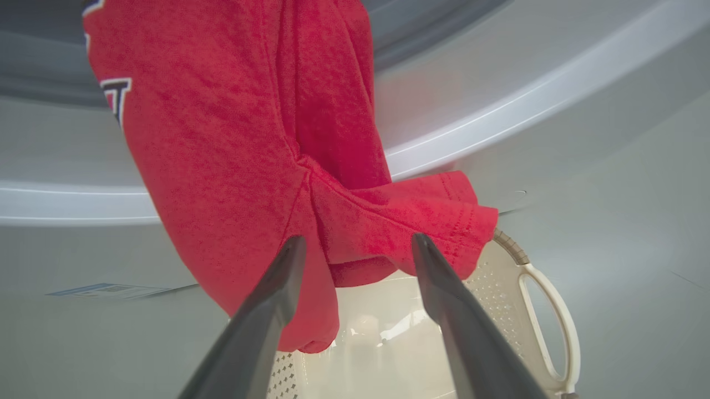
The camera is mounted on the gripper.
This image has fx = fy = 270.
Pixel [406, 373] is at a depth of 0.299 m.
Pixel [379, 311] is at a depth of 0.320 m.
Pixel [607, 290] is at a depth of 0.394 m.
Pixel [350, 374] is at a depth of 0.293 m.
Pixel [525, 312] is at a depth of 0.199 m.
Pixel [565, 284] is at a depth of 0.389 m.
